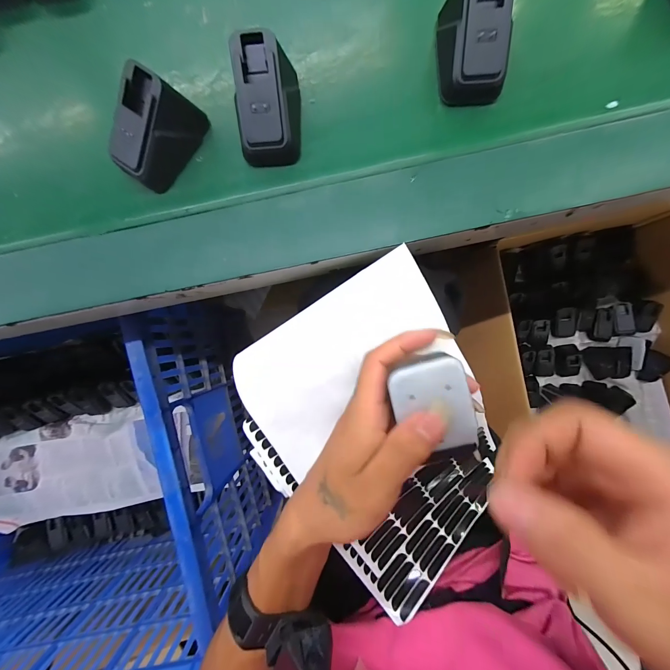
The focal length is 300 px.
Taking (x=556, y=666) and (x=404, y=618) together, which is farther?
(x=404, y=618)

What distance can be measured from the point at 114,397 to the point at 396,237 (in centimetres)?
57.9

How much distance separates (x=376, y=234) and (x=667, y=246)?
27.98 inches

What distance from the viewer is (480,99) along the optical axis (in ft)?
0.69

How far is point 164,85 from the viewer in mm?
190

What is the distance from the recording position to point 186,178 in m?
0.23

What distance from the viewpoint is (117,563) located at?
0.57 meters

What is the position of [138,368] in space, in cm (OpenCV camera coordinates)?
(-20.8, 3.5, 31.3)

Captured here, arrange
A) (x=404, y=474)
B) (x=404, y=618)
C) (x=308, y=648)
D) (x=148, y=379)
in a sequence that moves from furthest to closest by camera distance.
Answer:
(x=148, y=379), (x=404, y=618), (x=308, y=648), (x=404, y=474)

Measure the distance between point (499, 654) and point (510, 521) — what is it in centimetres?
19.9

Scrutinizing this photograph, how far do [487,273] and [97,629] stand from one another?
0.82 metres

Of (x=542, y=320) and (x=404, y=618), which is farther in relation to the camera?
(x=542, y=320)

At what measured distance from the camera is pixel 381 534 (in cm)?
27.7

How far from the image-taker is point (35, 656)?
1.319ft

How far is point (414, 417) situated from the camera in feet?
0.55

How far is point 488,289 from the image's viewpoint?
544mm

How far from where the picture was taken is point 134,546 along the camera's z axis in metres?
0.59

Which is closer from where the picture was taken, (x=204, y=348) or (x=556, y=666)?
(x=556, y=666)

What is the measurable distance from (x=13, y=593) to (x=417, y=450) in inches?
35.05

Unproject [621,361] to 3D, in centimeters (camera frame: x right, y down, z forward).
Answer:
(58.3, 5.4, 60.5)

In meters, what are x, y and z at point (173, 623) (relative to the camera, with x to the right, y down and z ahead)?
(-0.217, 0.390, 0.401)

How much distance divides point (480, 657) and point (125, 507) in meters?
0.63

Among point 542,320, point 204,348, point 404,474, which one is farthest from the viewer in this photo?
point 542,320
